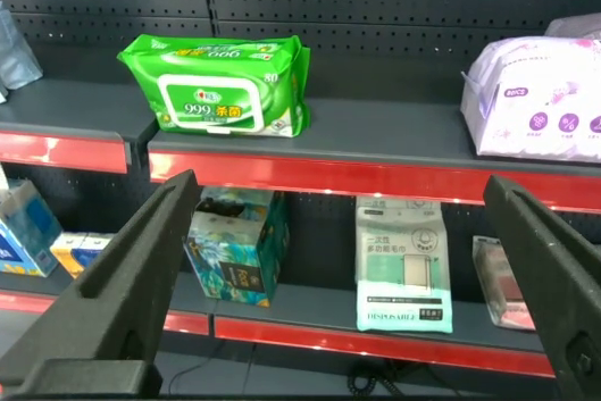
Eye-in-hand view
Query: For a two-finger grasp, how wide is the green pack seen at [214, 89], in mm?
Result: 107 mm
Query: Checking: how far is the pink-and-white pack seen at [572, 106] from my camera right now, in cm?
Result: 37.1 cm
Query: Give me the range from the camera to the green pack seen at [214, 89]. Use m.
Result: 0.401 m
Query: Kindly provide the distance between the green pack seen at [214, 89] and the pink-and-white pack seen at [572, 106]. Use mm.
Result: 368 mm
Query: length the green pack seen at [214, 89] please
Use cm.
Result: 18.3 cm
